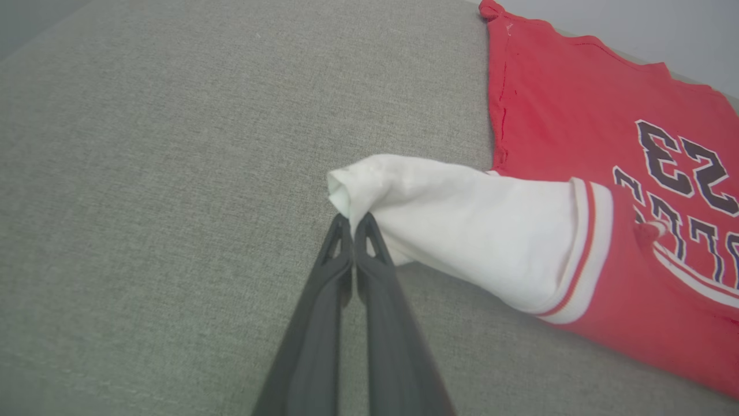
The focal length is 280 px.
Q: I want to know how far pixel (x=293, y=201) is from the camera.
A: 6.5 in
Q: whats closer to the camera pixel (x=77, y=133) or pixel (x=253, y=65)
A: Pixel (x=77, y=133)
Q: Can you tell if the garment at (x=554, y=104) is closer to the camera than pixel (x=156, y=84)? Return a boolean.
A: False
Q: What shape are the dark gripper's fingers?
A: Long and tapering to narrow tips
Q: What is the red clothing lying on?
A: A grey textured surface
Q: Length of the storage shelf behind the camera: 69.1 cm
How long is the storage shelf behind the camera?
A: The storage shelf behind the camera is 69.1 cm long.
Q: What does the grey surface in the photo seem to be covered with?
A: It seems to be covered with a woven fabric.
